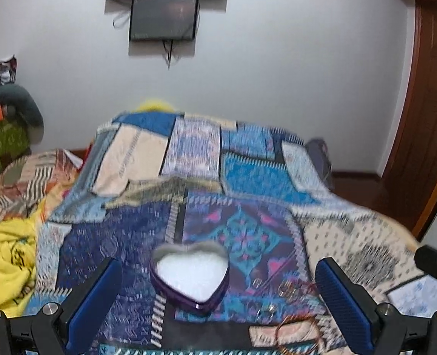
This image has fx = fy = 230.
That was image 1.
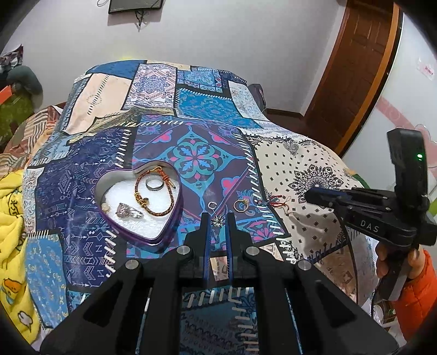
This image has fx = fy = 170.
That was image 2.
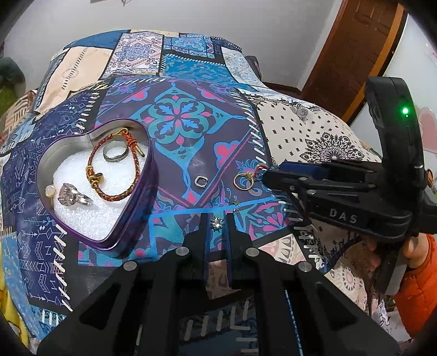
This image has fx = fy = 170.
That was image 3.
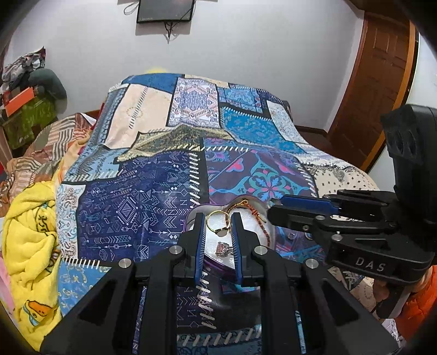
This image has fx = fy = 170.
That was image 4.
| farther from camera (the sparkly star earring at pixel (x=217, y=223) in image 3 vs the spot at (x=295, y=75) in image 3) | spot at (x=295, y=75) in image 3 |
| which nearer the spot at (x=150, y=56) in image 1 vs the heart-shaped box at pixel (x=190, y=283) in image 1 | heart-shaped box at pixel (x=190, y=283) in image 1 |
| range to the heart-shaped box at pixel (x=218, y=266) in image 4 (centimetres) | 14 |
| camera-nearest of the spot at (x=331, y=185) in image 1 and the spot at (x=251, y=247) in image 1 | spot at (x=251, y=247) in image 1 |
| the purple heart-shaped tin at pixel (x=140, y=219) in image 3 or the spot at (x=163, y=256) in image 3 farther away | purple heart-shaped tin at pixel (x=140, y=219) in image 3 |
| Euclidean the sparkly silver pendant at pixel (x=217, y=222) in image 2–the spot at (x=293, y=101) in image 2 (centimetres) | 215 |
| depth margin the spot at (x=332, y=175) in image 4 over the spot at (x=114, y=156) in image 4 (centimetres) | 4 |
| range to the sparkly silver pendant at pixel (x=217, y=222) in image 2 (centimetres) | 20 |
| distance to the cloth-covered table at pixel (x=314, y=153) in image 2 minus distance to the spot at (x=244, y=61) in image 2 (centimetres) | -97 |
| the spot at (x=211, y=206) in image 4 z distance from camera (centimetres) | 19 |
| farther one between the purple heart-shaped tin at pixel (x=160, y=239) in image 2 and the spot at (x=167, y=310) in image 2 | purple heart-shaped tin at pixel (x=160, y=239) in image 2 |
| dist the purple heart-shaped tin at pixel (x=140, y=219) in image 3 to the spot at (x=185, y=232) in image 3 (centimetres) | 3 |
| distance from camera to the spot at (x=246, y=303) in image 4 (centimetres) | 13 |
